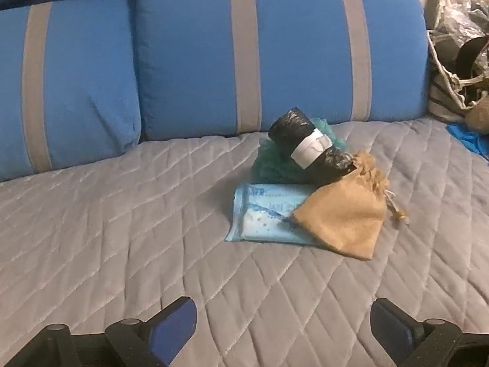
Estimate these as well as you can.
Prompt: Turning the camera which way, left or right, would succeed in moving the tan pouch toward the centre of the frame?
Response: right

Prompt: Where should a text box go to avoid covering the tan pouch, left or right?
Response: left

